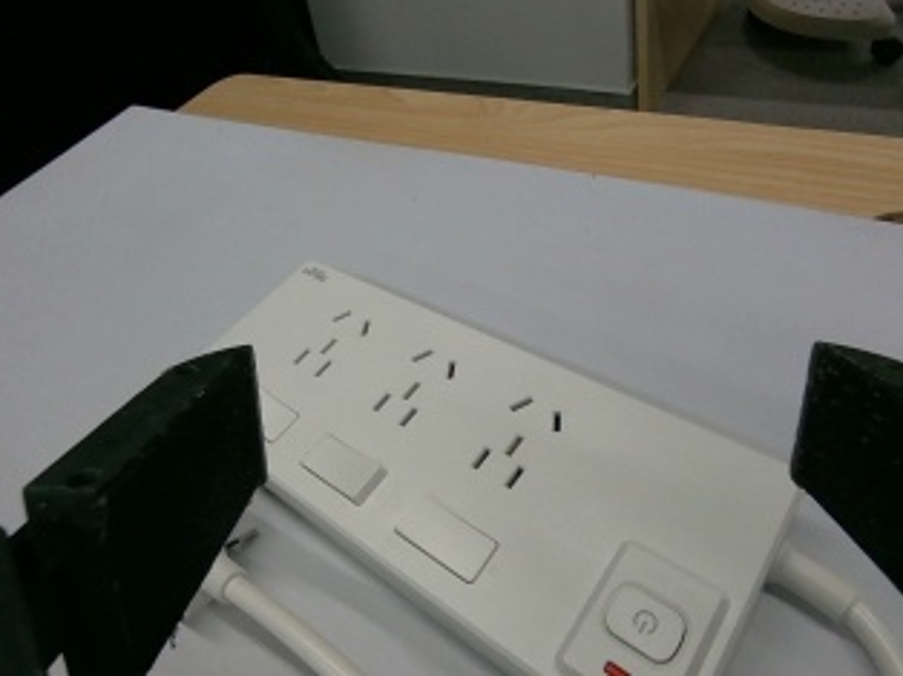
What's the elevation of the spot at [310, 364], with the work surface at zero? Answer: ~2.5 cm
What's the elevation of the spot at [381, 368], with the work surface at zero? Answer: ~2.5 cm
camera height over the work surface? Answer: ~19.3 cm
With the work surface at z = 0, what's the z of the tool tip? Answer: ~10.6 cm
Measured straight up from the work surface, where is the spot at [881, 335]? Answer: ~0.0 cm
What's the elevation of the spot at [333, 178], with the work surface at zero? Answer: ~0.0 cm
